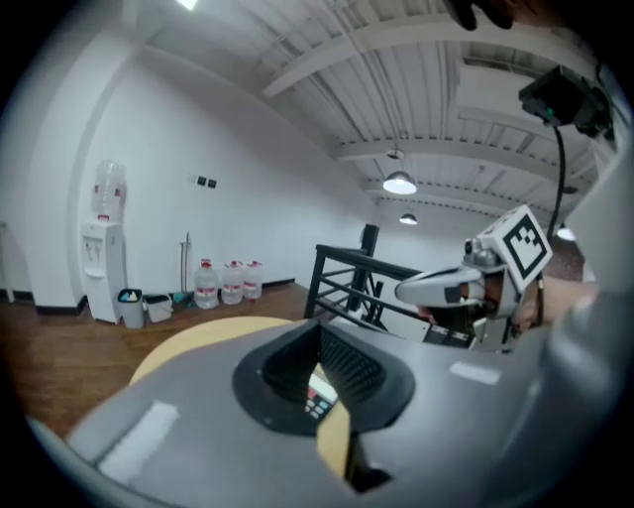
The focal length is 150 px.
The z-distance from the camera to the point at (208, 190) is 122.0 centimeters.
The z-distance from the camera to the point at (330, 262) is 299.8 centimeters.
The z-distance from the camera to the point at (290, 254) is 222.0 centimeters.
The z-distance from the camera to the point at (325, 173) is 236.2 centimeters.
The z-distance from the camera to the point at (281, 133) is 159.9 centimeters.
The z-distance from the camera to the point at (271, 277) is 204.3 centimeters.
